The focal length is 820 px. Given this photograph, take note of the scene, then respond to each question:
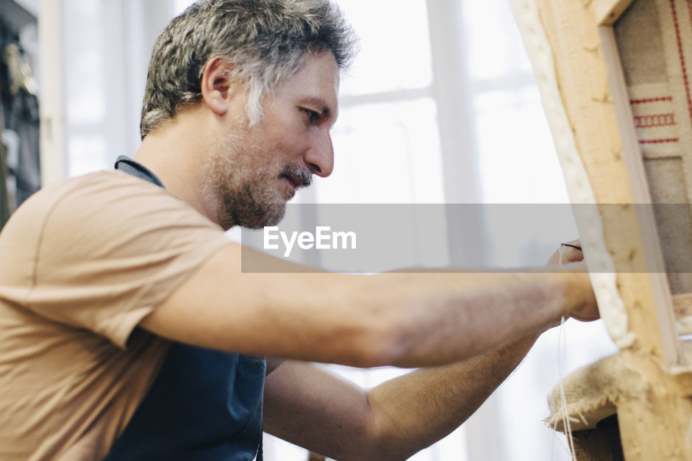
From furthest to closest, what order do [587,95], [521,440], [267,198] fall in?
1. [521,440]
2. [267,198]
3. [587,95]

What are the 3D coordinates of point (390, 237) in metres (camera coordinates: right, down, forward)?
(0.15, 0.02, 2.75)

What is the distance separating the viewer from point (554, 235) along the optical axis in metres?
2.62

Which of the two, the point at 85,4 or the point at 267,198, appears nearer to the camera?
the point at 267,198

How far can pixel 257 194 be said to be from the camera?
1276 mm

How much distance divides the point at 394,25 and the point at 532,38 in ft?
6.99

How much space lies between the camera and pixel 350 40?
1.46 m

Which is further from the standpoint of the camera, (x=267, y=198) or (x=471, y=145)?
(x=471, y=145)

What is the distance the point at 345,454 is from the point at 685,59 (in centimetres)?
83

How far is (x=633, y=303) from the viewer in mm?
751

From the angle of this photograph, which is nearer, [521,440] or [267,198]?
[267,198]

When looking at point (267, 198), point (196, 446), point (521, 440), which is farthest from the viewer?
point (521, 440)

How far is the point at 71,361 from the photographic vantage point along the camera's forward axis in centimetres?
95

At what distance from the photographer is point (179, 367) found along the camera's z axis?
0.99 metres

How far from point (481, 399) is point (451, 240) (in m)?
1.47

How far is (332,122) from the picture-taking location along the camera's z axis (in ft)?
4.52

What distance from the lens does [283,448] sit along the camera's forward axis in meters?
2.61

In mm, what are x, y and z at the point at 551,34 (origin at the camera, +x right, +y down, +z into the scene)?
(207, -197, 816)

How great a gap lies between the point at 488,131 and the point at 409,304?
2.08 meters

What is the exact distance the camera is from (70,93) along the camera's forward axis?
106 inches

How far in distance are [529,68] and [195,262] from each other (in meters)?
2.13

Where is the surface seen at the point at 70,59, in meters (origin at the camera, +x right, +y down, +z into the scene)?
(-0.90, -0.56, 2.72)

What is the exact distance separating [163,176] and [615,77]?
0.70 meters
